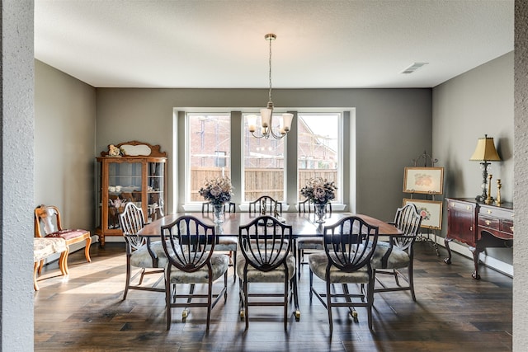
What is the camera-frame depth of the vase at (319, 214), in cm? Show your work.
Edges: (320, 203), (320, 223)
Real size across the line of sight ≈ 22.2 cm
Size in the image = 223 - 203 = 20 px
Focal length ≈ 320 px
Distance = focal length * real size / size in the image = 320 * 22.2 / 20 = 355.2 cm
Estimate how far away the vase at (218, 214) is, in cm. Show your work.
Edges: (218, 204), (219, 224)
Real size across the line of sight ≈ 22.3 cm
Size in the image = sqrt((219 - 218)^2 + (224 - 204)^2) = 20 px
Distance = focal length * real size / size in the image = 320 * 22.3 / 20 = 356.8 cm
